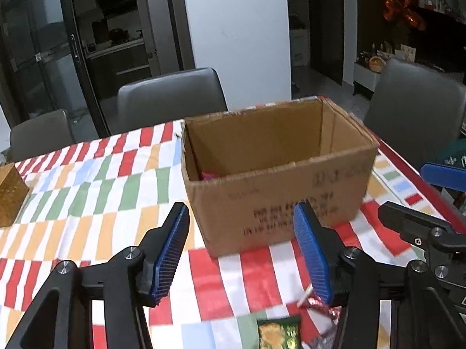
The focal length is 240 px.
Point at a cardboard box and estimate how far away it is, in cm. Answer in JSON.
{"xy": [275, 156], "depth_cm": 40.6}
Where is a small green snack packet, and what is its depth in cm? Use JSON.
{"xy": [279, 335], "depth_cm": 20.3}
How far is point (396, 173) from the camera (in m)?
0.41
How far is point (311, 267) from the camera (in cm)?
8.7
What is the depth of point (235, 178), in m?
0.23
